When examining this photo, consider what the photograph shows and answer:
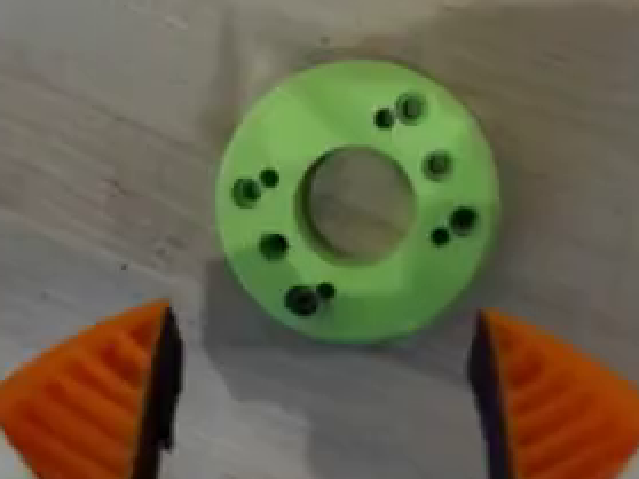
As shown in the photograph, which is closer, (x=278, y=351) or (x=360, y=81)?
(x=360, y=81)

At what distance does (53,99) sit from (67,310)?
75 mm

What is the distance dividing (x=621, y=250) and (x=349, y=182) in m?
0.092

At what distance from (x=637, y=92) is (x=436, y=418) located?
126mm

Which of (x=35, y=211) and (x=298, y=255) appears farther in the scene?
(x=35, y=211)

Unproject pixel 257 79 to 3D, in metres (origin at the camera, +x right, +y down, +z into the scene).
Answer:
(-0.021, -0.054, 0.284)

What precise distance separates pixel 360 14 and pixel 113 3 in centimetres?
8.4

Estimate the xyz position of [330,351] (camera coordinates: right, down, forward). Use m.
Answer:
(0.004, 0.040, 0.292)

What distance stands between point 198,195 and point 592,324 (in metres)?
0.141

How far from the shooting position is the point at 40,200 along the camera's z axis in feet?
0.978

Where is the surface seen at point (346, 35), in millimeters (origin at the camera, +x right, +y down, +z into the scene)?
(9, -67, 278)

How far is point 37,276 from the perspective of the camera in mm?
302

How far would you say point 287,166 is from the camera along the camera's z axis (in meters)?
0.267

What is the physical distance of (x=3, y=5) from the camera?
0.291 meters

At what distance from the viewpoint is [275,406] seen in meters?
0.297

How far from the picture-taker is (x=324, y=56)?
280mm

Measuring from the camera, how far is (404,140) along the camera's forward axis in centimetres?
26.1

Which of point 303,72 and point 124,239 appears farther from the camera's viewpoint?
point 124,239

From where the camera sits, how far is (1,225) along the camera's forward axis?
0.988ft

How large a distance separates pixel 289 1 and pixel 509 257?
112 millimetres

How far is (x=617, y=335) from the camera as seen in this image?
28.0 centimetres
